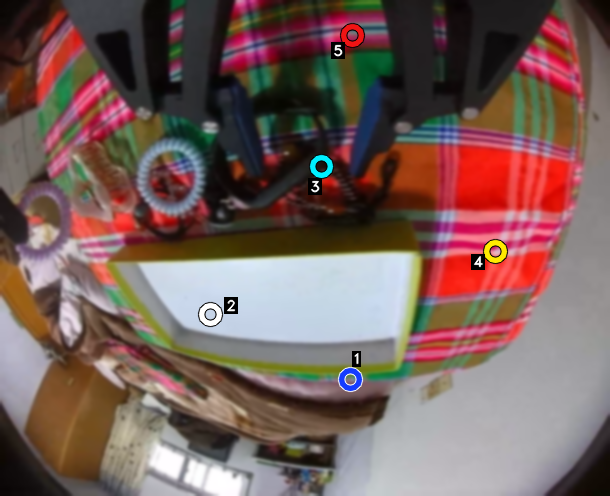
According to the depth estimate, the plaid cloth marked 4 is 14 cm from the camera.
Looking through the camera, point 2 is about 23 cm away.
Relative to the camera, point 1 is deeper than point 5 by 18 cm.
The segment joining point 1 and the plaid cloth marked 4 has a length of 24 cm.
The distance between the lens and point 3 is 11 cm.
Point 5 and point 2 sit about 27 cm from each other.
